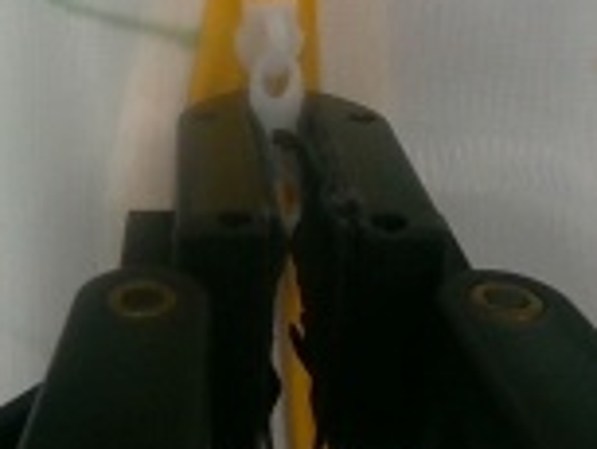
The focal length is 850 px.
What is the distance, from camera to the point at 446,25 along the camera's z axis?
0.399 ft

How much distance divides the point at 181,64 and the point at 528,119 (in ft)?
0.184

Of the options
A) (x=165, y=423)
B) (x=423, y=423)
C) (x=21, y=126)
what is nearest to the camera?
(x=165, y=423)

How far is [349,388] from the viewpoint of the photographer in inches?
3.13

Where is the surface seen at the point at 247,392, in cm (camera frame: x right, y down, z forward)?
(-0.5, 1.5, 7.8)

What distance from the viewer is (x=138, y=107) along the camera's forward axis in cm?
9.8

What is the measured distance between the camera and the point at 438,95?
0.117m

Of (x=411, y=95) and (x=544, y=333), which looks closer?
(x=544, y=333)

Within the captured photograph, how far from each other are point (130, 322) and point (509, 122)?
3.13 inches

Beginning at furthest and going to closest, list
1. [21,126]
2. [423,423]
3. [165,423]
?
[21,126] > [423,423] > [165,423]

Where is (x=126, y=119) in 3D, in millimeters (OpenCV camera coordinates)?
(-20, -12, 98)

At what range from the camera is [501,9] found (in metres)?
0.124

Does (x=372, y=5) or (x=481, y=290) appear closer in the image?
(x=481, y=290)

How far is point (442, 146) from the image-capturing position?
0.118m

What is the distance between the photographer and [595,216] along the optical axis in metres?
0.132

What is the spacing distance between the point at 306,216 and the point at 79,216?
2.8cm

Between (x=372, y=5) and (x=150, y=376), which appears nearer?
(x=150, y=376)

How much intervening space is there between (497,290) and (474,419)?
1.2 centimetres

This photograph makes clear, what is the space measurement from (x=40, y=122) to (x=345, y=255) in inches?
1.83

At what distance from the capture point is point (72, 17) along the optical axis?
0.109m

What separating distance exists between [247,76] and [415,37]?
28 mm

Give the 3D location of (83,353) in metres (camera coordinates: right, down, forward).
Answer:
(-0.016, 0.009, 0.062)

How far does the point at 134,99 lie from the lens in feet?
0.321
